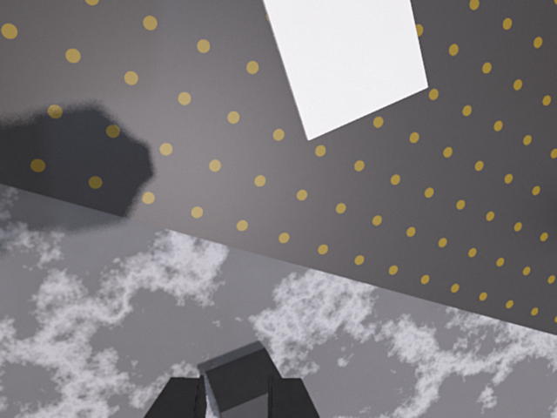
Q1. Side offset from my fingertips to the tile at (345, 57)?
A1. Right 0.040 m.

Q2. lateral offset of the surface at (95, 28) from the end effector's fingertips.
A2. Left 0.060 m.

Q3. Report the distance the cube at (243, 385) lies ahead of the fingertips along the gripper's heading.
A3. 0.079 m.

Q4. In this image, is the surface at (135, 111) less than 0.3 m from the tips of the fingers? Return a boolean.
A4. True

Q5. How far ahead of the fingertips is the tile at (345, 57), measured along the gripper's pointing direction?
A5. 0.152 m.

